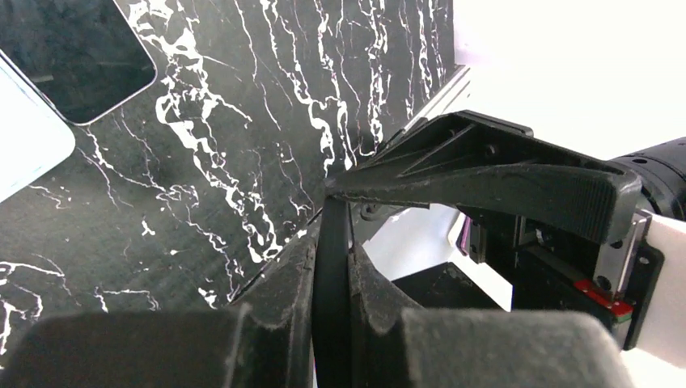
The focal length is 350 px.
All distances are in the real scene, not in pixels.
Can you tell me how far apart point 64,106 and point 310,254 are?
208 millimetres

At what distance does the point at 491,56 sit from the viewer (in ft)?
2.184

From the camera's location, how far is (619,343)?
0.136 meters

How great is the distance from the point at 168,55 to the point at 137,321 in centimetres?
28.0

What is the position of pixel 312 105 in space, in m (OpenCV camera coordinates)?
(-0.027, -0.104, 0.396)

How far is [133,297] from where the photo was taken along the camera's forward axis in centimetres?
29.1

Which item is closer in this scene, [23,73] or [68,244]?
[23,73]

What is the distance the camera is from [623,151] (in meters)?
0.636

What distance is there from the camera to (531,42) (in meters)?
0.609

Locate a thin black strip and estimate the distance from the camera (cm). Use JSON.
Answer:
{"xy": [332, 291], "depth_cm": 9.4}

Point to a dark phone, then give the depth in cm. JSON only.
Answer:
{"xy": [73, 56], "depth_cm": 21.5}

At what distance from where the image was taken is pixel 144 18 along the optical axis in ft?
0.797

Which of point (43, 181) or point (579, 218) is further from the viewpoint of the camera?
point (43, 181)

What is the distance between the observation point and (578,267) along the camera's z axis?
0.153 m

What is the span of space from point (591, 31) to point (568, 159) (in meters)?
0.592

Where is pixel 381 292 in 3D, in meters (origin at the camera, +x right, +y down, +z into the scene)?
(0.011, 0.023, 0.083)

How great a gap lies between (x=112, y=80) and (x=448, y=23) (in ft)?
1.815

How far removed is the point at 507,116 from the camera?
729 mm

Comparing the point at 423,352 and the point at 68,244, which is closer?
the point at 423,352
